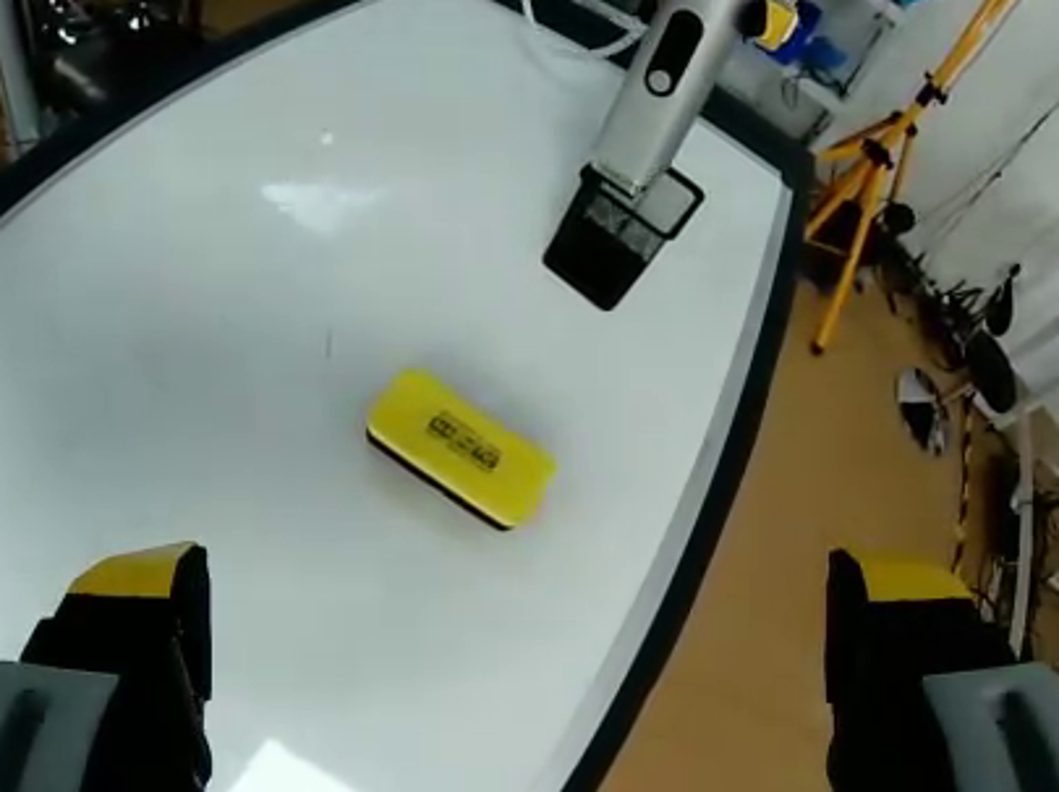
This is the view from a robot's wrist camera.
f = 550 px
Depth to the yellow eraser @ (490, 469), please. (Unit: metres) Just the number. 0.306
